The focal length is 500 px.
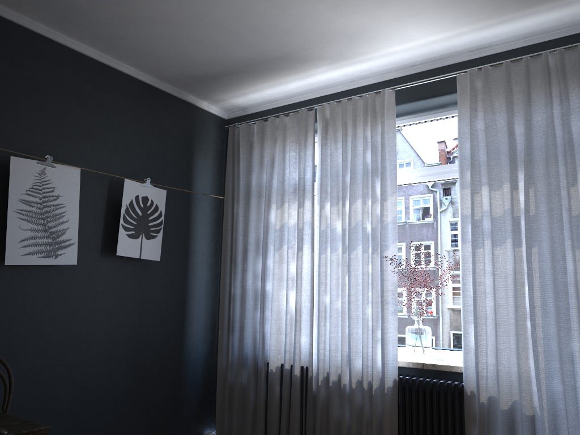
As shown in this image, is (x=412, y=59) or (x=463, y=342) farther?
(x=412, y=59)

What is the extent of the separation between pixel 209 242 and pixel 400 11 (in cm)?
250

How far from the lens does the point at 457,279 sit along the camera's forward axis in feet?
11.8

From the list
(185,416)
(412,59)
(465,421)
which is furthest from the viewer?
(185,416)

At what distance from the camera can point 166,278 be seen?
13.5 ft

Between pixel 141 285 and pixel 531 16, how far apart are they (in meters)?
3.27

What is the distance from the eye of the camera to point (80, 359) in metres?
3.43

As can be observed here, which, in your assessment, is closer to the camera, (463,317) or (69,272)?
(463,317)

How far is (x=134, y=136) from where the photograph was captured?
155 inches

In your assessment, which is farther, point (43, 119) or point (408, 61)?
point (408, 61)

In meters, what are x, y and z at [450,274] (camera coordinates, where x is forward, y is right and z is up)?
(3.39, 1.08, -0.33)

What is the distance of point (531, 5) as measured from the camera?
299cm

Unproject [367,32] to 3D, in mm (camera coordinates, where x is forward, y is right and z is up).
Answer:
(3328, 512, 1279)

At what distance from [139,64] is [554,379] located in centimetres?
354

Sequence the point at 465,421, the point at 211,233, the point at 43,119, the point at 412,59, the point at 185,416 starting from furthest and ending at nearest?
the point at 211,233 → the point at 185,416 → the point at 412,59 → the point at 43,119 → the point at 465,421

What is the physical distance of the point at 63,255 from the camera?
10.7 ft

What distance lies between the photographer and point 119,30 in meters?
3.37

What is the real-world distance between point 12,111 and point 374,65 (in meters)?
2.51

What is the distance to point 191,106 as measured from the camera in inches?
176

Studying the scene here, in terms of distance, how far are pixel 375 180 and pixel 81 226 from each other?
2095mm

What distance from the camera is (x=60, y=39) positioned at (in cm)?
344

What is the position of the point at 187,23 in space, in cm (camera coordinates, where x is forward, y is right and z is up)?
(327, -67, 132)

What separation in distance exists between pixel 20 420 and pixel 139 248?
1.84 meters
